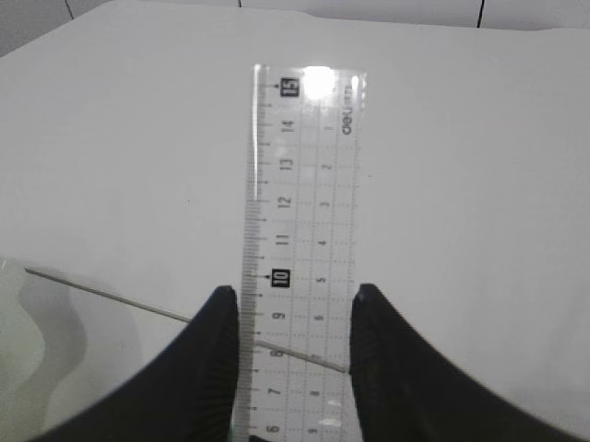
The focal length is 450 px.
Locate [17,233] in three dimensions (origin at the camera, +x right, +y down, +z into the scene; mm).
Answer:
(-254, 27, 415)

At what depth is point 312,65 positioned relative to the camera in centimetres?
63.0

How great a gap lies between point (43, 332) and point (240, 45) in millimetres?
512

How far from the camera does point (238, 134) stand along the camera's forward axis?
511mm

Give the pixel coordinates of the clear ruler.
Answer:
[302, 212]

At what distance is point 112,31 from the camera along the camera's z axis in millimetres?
793

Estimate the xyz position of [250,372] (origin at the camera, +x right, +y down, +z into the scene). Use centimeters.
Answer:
(-1.2, 4.5, 12.0)

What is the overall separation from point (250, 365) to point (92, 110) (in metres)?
0.55

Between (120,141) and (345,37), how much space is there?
0.37 metres

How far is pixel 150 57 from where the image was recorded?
27.39 inches

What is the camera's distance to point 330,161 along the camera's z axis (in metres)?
0.12

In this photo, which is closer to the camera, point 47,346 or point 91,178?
point 47,346

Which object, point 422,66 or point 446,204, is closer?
point 446,204

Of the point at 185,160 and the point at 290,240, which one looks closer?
the point at 290,240

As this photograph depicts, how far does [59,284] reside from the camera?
36.5cm

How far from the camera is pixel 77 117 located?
0.57m

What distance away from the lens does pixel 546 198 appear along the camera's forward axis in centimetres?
39.2

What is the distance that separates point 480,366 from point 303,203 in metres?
0.23
